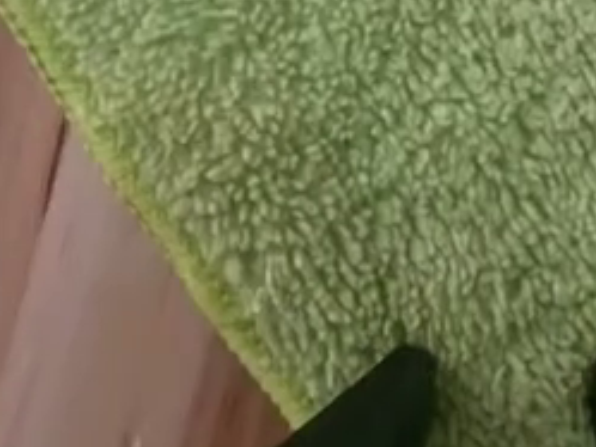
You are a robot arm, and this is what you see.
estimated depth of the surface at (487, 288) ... 101 mm
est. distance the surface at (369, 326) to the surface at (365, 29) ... 40 mm
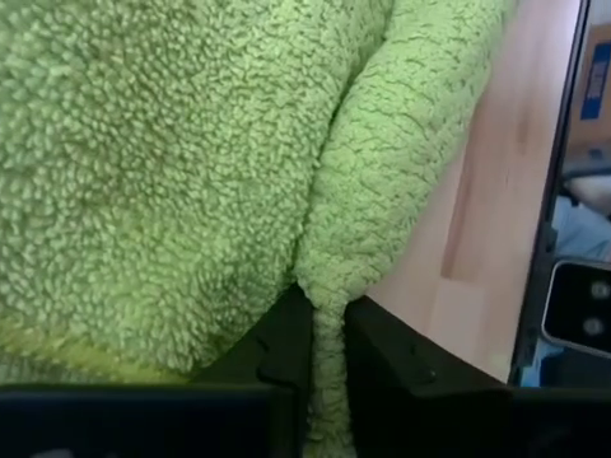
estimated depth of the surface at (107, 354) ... 77 mm
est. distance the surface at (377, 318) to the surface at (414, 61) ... 61 mm
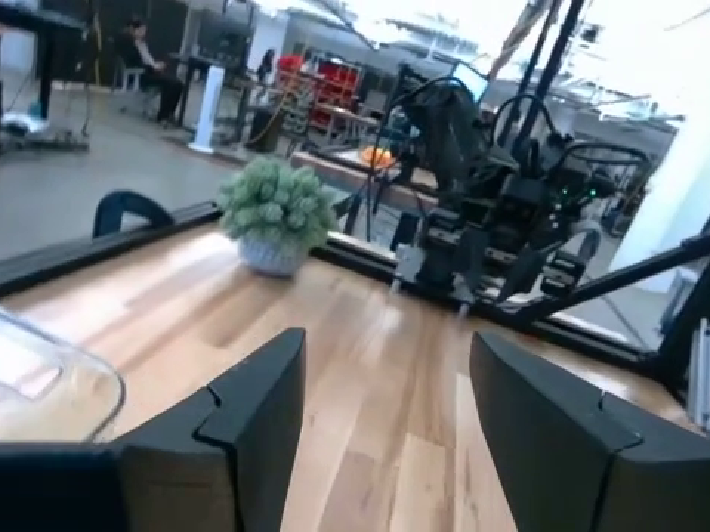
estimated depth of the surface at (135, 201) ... 608 mm
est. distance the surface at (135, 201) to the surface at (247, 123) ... 4307 mm
